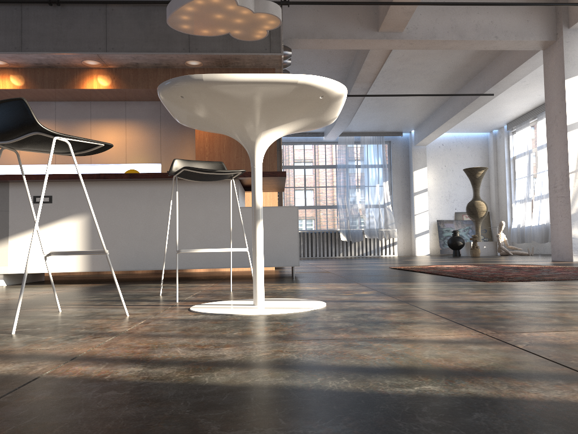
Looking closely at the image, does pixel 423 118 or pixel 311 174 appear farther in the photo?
pixel 311 174

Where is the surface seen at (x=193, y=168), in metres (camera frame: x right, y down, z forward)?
(-0.63, -0.32, 2.69)

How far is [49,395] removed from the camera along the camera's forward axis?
3.00ft

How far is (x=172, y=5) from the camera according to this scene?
16.4ft

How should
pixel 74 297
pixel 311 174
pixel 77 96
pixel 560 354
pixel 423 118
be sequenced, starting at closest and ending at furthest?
pixel 560 354, pixel 74 297, pixel 77 96, pixel 423 118, pixel 311 174

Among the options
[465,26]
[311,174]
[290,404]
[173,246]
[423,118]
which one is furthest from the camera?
[311,174]

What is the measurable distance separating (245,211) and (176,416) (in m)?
3.80

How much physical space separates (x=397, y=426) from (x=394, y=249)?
15.3 m

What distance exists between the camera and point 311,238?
618 inches

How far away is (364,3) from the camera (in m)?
6.26

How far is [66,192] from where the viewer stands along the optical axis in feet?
14.6

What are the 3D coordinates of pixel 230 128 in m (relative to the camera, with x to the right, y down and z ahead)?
(-0.36, -0.45, 2.25)

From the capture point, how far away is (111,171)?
7313mm

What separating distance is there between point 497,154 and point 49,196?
14.5 metres

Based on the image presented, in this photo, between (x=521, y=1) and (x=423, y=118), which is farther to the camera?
(x=423, y=118)

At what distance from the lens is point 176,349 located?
132cm

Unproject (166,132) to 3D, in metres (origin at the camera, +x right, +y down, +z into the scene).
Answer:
(-2.06, -1.36, 7.16)

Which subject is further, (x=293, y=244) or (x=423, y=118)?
(x=423, y=118)

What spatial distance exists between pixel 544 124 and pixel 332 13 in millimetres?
8276

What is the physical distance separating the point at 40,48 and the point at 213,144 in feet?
7.63

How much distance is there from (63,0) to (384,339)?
6.37m

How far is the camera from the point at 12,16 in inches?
239

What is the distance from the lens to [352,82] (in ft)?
32.6
